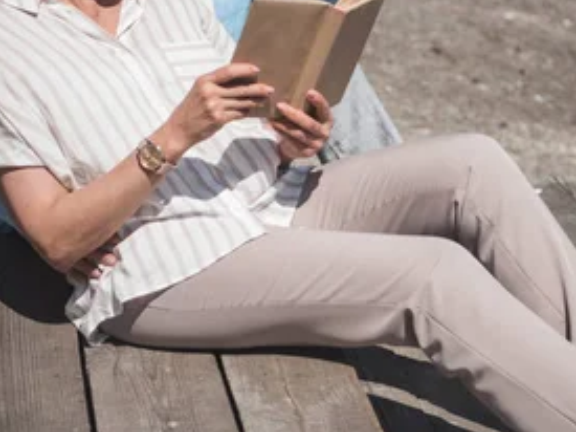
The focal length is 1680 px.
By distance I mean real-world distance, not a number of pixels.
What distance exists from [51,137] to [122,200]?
0.79 feet

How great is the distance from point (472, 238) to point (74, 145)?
3.04 feet

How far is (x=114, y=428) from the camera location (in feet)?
10.9

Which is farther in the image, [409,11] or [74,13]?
[409,11]

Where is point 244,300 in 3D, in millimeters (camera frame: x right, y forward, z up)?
(-91, 3490, -175)

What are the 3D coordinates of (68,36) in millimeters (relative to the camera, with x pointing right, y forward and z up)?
(-473, 3623, 386)

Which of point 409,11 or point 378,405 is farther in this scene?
point 409,11

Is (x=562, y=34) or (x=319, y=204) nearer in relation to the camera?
(x=319, y=204)

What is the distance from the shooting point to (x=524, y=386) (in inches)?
130

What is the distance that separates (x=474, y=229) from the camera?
3.76m

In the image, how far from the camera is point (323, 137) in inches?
142

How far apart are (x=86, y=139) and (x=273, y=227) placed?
18.2 inches

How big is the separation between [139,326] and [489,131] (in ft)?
10.8

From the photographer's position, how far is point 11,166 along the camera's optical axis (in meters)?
3.39

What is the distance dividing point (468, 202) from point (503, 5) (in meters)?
4.39

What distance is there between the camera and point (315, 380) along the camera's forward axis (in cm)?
354

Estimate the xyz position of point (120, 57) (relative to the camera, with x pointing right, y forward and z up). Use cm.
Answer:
(-36, 365, 34)

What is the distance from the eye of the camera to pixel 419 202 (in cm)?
382

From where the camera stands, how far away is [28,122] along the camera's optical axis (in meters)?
3.44

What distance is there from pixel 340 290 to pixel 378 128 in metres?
1.27

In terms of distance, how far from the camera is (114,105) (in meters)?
3.54
